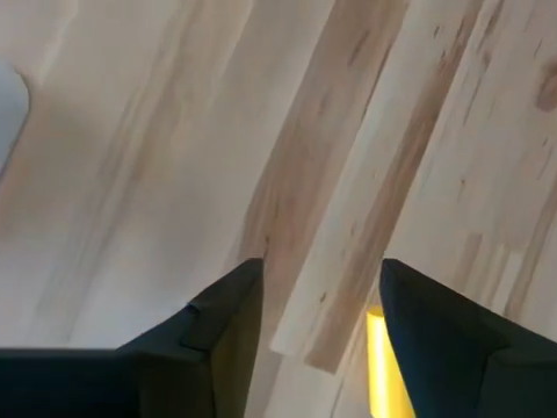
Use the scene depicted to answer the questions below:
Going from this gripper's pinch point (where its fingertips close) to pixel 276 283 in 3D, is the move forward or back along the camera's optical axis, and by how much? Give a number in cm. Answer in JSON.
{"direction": "forward", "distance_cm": 11.9}

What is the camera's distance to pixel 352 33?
0.231 meters

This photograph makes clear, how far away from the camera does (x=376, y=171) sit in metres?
0.232

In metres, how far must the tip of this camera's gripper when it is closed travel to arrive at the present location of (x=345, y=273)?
0.126

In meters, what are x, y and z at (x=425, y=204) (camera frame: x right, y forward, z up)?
(0.093, 0.234, 0.003)

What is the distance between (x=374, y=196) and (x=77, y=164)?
0.580 ft

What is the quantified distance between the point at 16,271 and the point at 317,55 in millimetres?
216

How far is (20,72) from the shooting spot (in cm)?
21.9

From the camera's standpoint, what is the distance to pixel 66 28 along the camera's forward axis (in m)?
0.221

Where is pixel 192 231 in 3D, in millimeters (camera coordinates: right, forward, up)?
(-51, 224, -13)

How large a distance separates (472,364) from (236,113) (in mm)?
194

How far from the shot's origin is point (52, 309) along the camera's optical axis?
0.718 ft

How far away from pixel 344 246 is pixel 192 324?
173mm

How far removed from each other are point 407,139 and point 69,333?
23.3cm

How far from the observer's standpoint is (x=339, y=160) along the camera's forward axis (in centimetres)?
23.0

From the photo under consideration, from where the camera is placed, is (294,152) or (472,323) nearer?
(472,323)

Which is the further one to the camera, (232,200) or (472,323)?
(232,200)

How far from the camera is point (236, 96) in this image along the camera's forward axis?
0.744 ft

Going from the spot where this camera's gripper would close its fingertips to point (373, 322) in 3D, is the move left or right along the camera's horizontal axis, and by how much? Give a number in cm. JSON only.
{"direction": "right", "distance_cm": 4.3}

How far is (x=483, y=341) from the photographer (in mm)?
61

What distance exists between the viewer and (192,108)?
0.738 feet

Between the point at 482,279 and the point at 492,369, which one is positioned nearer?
the point at 492,369

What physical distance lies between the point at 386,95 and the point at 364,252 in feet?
0.324

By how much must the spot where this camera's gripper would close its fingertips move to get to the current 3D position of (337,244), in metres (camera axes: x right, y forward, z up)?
(0.021, 0.121, -0.002)

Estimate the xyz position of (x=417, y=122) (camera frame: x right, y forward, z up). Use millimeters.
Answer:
(87, 234, 55)
